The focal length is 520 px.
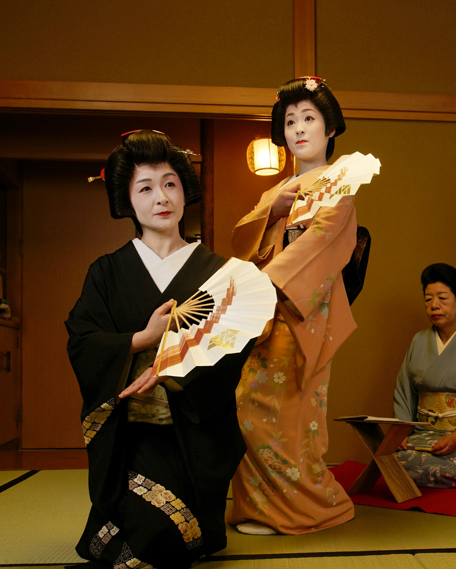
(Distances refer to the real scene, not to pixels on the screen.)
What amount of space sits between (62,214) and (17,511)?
3503mm

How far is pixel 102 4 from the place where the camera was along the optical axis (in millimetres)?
3398

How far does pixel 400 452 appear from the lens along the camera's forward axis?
106 inches

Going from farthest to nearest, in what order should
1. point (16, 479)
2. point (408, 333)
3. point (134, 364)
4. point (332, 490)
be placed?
point (408, 333)
point (16, 479)
point (332, 490)
point (134, 364)

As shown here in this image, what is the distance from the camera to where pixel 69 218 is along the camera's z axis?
5215 mm

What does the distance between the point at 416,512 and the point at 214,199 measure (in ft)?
11.8

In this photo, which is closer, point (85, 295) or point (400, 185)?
point (85, 295)

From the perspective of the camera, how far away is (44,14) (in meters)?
3.36

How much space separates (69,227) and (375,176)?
313 centimetres

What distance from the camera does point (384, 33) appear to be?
3520mm

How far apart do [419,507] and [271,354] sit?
101cm

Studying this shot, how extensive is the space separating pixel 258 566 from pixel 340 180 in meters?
1.34

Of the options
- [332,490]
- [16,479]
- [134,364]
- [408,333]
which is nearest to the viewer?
[134,364]

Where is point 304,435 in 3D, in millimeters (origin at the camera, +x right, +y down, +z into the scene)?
(295, 582, 1989)

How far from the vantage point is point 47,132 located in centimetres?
487

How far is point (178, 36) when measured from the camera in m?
3.40

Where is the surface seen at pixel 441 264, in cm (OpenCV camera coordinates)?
(123, -12, 299)

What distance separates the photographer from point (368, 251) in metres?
2.24

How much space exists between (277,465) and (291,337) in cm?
48

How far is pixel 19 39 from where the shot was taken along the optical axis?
10.9ft

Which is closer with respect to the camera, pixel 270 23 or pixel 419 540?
pixel 419 540

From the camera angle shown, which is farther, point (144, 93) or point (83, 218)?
point (83, 218)

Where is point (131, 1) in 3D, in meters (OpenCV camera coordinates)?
(-0.63, -1.87, 3.41)
